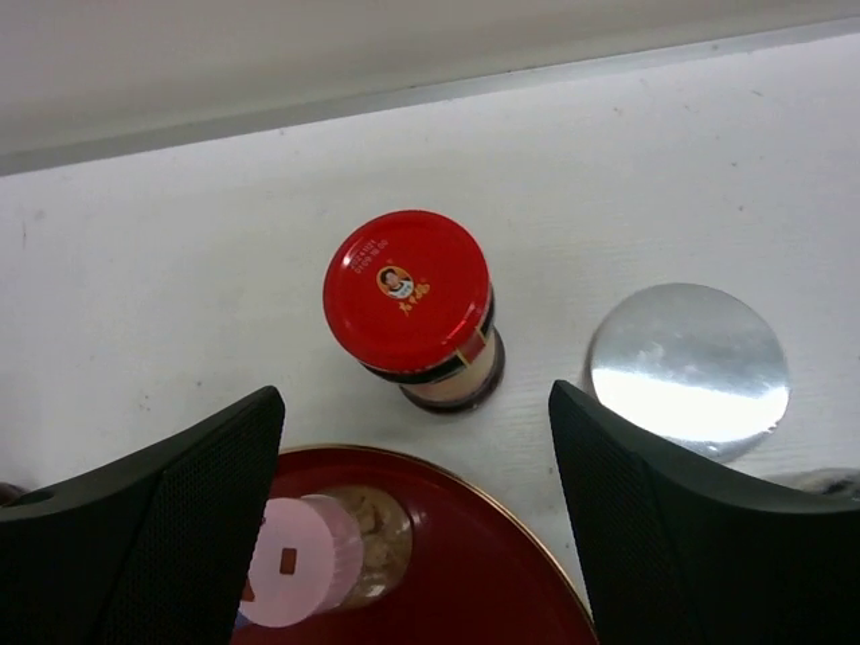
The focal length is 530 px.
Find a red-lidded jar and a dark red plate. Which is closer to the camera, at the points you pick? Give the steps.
Red-lidded jar: at (407, 292), depth ≈ 20.1 cm
Dark red plate: at (481, 583), depth ≈ 28.5 cm
Depths: 20.1 < 28.5
Closer: red-lidded jar
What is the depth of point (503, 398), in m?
0.32
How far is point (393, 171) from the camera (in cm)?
38.0
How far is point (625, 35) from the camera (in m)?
0.39
